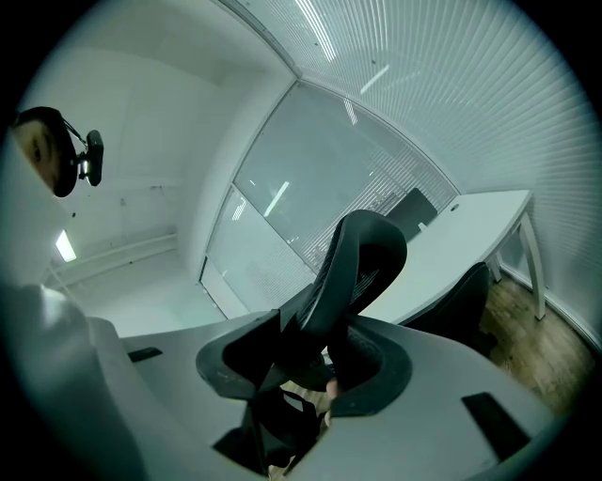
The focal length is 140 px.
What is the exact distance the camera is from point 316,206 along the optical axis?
44.93 inches

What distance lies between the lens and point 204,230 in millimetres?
1929

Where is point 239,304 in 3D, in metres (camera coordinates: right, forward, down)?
(-0.998, 2.020, 1.023)

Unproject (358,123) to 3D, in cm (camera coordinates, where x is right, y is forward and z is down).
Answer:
(41.8, 84.5, -87.2)

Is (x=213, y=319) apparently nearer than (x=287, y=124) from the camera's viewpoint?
No

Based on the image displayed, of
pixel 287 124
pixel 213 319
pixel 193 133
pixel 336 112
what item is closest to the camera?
pixel 336 112

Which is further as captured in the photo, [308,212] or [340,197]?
[308,212]

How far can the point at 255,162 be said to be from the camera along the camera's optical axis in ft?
4.28

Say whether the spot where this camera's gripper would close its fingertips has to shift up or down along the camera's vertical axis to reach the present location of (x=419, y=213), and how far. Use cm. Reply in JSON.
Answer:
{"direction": "up", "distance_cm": 23.2}

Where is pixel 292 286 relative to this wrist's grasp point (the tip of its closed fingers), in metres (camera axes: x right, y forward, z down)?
(-0.105, 1.337, 0.429)

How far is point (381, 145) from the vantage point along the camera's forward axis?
32.44 inches

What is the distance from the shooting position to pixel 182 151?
169.6 cm

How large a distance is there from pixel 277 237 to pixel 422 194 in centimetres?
126.0

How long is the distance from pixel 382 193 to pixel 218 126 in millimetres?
2103

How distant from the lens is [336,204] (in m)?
1.07

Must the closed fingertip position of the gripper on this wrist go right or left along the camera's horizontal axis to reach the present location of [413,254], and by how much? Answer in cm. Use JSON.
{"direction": "right", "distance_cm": 68.2}

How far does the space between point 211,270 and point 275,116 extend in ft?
7.88

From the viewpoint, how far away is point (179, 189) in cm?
204.6

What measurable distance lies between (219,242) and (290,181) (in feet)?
4.44

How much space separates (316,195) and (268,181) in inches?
20.04

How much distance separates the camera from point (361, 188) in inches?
37.87

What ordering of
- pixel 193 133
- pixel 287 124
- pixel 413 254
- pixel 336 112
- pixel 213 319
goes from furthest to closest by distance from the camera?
pixel 213 319
pixel 193 133
pixel 287 124
pixel 336 112
pixel 413 254

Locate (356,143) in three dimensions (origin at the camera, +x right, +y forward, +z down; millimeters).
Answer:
(393, 895, -717)

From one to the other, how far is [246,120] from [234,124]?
0.21 metres

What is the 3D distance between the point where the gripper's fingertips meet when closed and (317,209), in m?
1.09

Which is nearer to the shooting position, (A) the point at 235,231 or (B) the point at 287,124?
(B) the point at 287,124

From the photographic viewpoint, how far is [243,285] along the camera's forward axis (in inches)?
71.30
